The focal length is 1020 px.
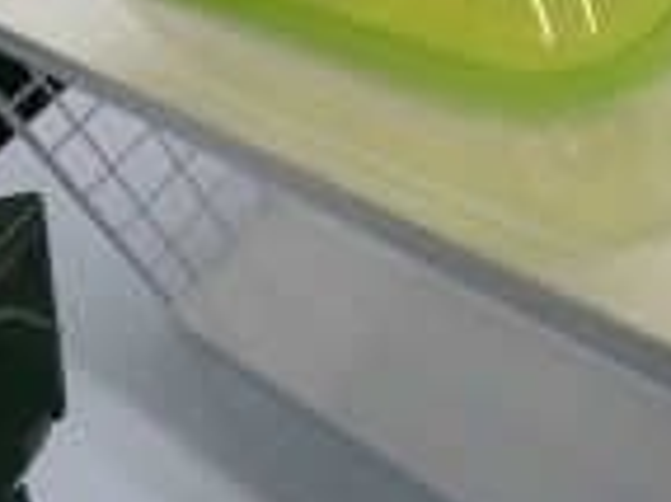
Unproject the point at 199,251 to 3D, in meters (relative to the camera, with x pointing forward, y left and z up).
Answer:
(0.491, 0.063, 0.001)

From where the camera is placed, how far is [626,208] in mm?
161

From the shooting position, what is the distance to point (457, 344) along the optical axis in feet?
1.274

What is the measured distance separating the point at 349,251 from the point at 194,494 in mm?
116

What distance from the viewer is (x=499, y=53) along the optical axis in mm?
134

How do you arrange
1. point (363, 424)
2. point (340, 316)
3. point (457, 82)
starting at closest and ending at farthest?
point (457, 82)
point (363, 424)
point (340, 316)

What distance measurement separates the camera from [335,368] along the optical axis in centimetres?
40.3

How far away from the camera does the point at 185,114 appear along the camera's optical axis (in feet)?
0.751

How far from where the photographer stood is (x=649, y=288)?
158mm

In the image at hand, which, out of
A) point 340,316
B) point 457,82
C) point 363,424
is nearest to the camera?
point 457,82

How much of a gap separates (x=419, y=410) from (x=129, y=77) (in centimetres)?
18.4

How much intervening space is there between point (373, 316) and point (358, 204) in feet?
0.715

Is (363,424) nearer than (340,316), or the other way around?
(363,424)

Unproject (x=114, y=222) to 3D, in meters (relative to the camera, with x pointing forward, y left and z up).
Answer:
(0.527, 0.110, 0.015)

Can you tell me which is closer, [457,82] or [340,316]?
[457,82]

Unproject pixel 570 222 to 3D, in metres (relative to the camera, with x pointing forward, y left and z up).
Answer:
(0.170, -0.040, 0.005)

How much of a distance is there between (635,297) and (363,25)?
0.197 feet

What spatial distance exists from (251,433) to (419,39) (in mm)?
303

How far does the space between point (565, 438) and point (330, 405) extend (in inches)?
3.63

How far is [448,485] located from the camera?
0.357 meters

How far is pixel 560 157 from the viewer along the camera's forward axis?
15.8 centimetres

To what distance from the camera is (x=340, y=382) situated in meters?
0.399

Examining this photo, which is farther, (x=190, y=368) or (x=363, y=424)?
(x=190, y=368)
